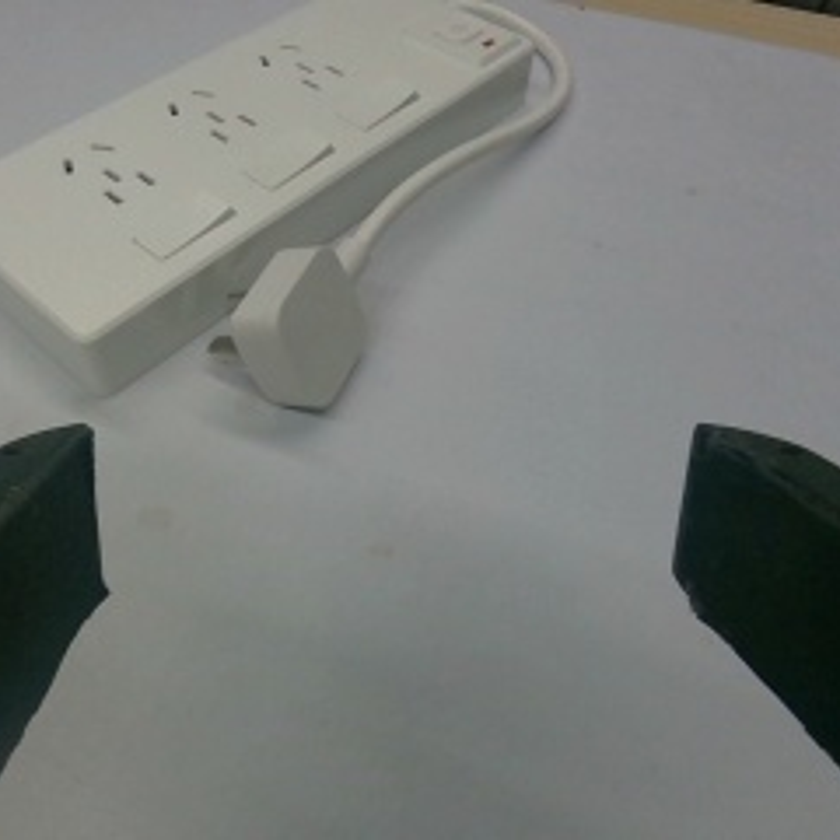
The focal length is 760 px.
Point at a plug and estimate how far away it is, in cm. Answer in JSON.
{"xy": [295, 341], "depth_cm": 19.6}
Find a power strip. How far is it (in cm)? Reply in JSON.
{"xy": [113, 232], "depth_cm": 22.4}
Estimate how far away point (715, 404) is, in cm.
21.9
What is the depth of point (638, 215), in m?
0.27
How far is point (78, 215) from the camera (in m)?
0.23
